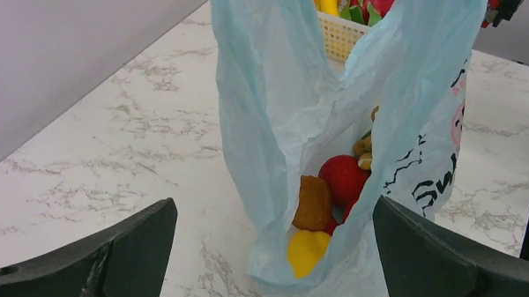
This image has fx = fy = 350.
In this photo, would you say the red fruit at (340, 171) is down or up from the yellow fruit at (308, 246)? up
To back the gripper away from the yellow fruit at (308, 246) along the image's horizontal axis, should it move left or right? left
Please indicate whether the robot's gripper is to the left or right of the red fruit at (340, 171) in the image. left
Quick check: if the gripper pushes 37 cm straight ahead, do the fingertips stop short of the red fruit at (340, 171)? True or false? False.
